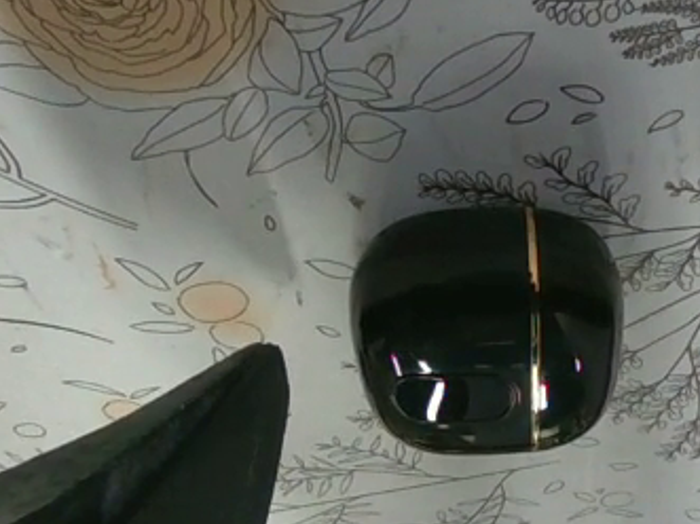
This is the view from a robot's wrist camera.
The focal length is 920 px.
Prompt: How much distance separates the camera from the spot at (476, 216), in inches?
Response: 5.8 inches.

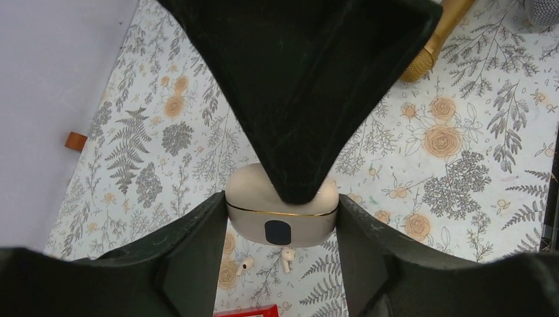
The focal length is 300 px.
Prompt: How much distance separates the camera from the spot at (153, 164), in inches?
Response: 19.4 inches.

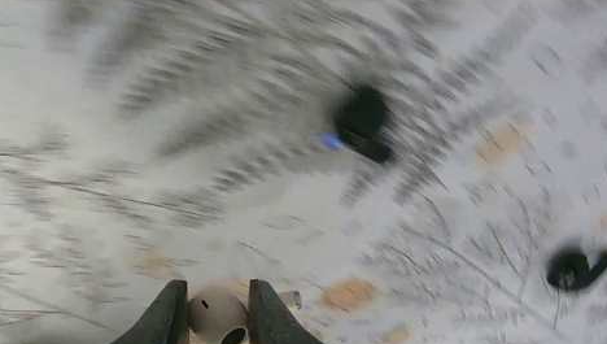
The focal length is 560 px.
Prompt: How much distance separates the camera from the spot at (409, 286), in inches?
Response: 9.2 inches.

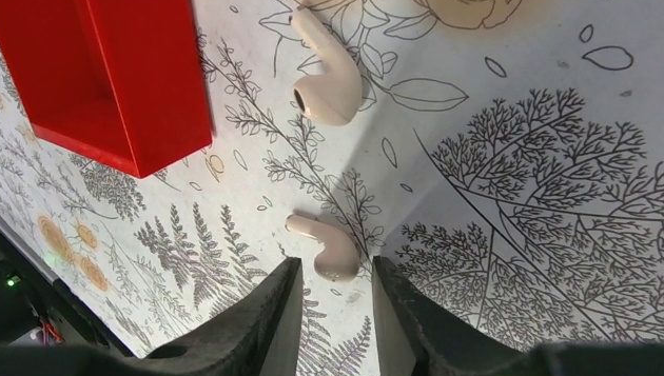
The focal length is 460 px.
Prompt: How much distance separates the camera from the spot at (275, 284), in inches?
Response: 4.4 inches.

